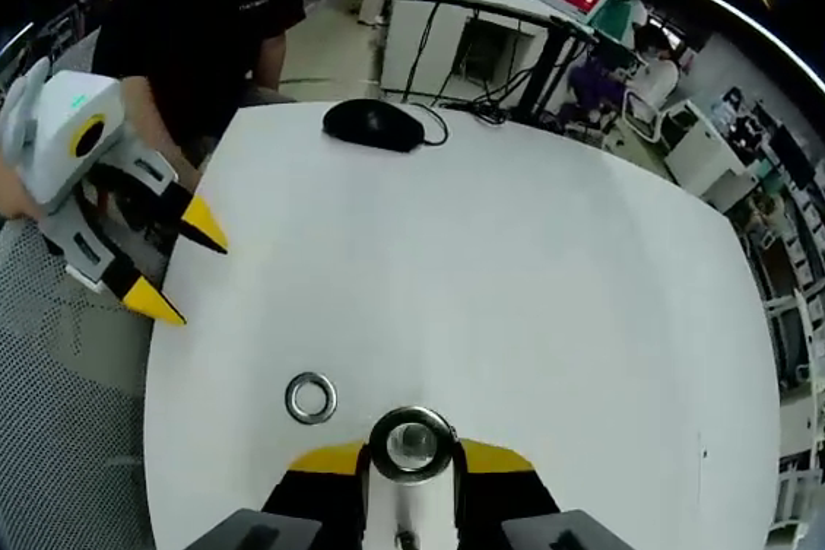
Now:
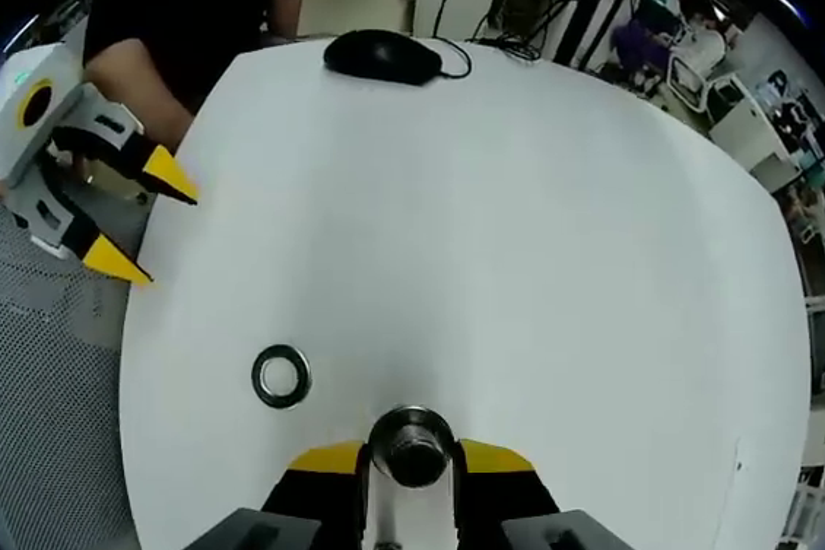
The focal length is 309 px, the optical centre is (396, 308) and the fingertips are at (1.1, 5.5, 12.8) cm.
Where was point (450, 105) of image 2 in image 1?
[432, 171]
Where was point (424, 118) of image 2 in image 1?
[412, 183]
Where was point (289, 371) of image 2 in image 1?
[318, 394]
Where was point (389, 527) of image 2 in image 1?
[406, 518]
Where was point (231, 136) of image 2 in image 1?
[246, 190]
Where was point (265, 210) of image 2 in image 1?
[285, 260]
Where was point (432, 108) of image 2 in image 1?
[418, 174]
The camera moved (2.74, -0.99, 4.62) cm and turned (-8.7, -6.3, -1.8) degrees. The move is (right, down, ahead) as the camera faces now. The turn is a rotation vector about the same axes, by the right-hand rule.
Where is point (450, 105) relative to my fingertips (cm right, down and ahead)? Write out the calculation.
Match in image 1: (432, 171)
Lens distortion: too large to triangulate
Estimated depth ≈ 21.7 cm
Right of the camera ≈ 4.5 cm
Down from the camera ≈ -17.1 cm
Offset = (right, down, depth) − fingertips = (4.5, -17.1, 21.7) − (1.1, 5.5, 12.8) = (3.4, -22.6, 8.9) cm
Between the fingers? no
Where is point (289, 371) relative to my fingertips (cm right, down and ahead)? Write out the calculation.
Match in image 1: (318, 394)
Lens distortion: small
Corrected for the turn = (318, 394) rotated by (8.7, 6.3, 1.8) degrees = (353, 342)
Disparity in x = 353 − 289 = 64 px
Pixels from centre = 353 − 396 = -43 px
Depth = (focal length × move right − pixels from centre × move ahead) ÷ disparity = (309 × 2.74 − (-43) × 4.62) ÷ 64 = (846.66 − (-198.66)) ÷ 64 = 1045.32 ÷ 64 = 16.3 cm
Right of the camera ≈ -6.1 cm
Down from the camera ≈ 3.6 cm
Offset = (right, down, depth) − fingertips = (-6.1, 3.6, 16.3) − (1.1, 5.5, 12.8) = (-7.2, -1.9, 3.5) cm
Between the fingers? no
